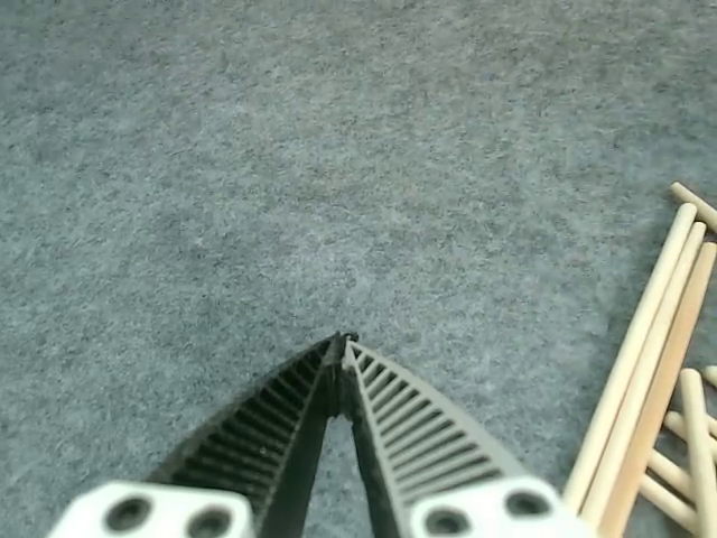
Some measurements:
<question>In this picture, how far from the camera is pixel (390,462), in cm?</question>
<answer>The depth is 8.9 centimetres.</answer>
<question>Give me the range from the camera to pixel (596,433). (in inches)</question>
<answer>5.9 inches.</answer>
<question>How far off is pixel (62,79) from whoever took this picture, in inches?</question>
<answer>Looks like 12.0 inches.</answer>
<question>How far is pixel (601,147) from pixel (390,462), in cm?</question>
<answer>Just about 17.2 centimetres.</answer>
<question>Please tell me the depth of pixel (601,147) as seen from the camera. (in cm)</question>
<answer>The depth is 20.8 centimetres.</answer>
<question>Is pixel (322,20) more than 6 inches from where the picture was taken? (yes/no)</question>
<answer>Yes.</answer>
